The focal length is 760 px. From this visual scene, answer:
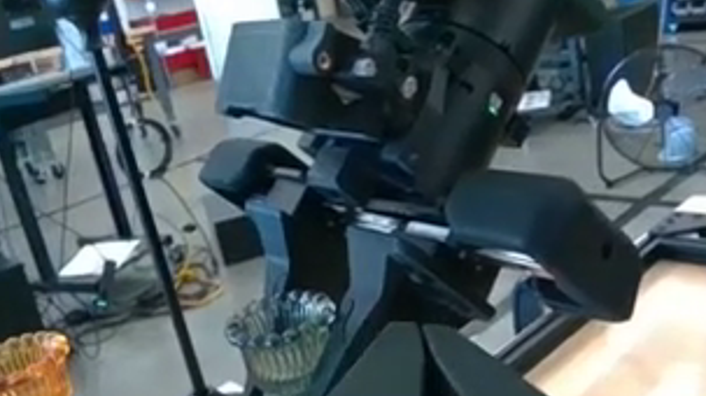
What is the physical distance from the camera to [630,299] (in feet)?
0.77

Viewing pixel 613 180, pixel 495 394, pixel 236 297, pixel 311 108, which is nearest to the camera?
pixel 495 394

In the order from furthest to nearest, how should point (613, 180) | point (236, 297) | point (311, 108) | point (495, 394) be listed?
1. point (613, 180)
2. point (236, 297)
3. point (311, 108)
4. point (495, 394)

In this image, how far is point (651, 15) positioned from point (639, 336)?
4216mm

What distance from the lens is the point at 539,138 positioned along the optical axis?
423.7 cm

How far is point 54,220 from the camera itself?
150.29 inches

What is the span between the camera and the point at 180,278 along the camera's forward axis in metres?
3.24

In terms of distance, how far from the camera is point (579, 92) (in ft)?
14.58

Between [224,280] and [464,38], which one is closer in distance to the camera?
[464,38]

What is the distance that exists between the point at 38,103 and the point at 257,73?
3.14m

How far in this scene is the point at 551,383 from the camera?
595mm

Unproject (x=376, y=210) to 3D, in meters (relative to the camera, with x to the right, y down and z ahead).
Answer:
(0.009, 0.005, 0.277)

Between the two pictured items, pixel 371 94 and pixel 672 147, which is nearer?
pixel 371 94

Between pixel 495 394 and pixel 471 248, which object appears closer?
pixel 495 394

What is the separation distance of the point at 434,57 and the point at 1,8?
3080mm

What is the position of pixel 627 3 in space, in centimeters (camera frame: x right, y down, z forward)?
(162.5, -114.6, 448.8)

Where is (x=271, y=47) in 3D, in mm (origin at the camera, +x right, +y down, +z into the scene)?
(-26, -48, 246)

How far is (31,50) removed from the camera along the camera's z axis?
3.07 metres

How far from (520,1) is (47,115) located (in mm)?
3146

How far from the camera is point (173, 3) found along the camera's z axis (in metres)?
5.13

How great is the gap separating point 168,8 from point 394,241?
5.21 meters

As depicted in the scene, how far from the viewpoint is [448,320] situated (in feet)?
0.88

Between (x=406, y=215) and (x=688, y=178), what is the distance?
3.33 meters
